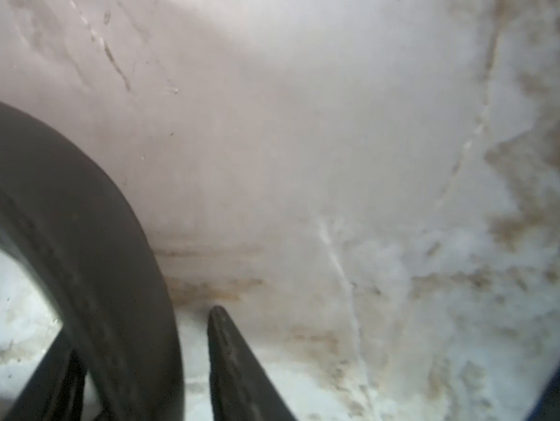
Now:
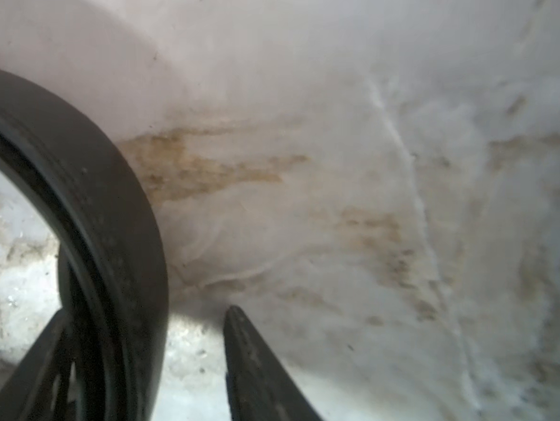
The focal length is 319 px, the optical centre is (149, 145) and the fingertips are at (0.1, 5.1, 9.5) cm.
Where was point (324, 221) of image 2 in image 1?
[275, 335]
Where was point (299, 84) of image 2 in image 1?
[258, 218]
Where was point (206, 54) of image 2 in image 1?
[174, 184]
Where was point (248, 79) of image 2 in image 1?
[212, 210]
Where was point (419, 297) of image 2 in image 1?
[351, 398]
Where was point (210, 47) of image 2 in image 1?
[178, 179]
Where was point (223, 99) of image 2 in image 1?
[190, 226]
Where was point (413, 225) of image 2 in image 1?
[349, 340]
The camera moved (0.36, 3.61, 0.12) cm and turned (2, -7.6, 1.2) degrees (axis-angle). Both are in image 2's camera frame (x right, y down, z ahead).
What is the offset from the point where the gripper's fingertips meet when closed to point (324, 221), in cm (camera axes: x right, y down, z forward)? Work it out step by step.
In image 1: (275, 335)
Lens distortion: small
Without the rotation = (275, 335) rotated by (-2, 7.6, -1.2) degrees = (335, 360)
Parallax in y = 360 - 221 = 139 px
Pixels from centre = 360 - 145 = 215 px
Depth = (focal length × move down - pixels from centre × move ahead) / parallax = (319 × 3.61 - 215 × 0.12) / 139 = (1151.59 - 25.8) / 139 = 1125.79 / 139 = 8.1 cm
Right of the camera = (x - centre x) × depth / focal length = (324 - 149) × 8.1 / 319 = 4.4 cm
Down from the camera = (y - centre y) × depth / focal length = (221 - 145) × 8.1 / 319 = 1.9 cm
Offset = (right, down, depth) - fingertips = (4.4, 1.9, 8.1) - (0.1, 5.1, 9.5) = (4.3, -3.2, -1.4) cm
Between the fingers? no
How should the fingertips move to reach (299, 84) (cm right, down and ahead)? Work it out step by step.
In image 1: (258, 218)
Lens distortion: small
Without the rotation = (258, 218) rotated by (-2, 7.6, -1.2) degrees = (311, 231)
Parallax in y = 231 - 84 = 147 px
Pixels from centre = 231 - 145 = 86 px
Depth = (focal length × move down - pixels from centre × move ahead) / parallax = (319 × 3.61 - 86 × 0.12) / 147 = (1151.59 - 10.32) / 147 = 1141.27 / 147 = 7.8 cm
Right of the camera = (x - centre x) × depth / focal length = (299 - 149) × 7.8 / 319 = 3.7 cm
Down from the camera = (y - centre y) × depth / focal length = (84 - 145) × 7.8 / 319 = -1.5 cm
Offset = (right, down, depth) - fingertips = (3.7, -1.5, 7.8) - (0.1, 5.1, 9.5) = (3.6, -6.6, -1.7) cm
Between the fingers? no
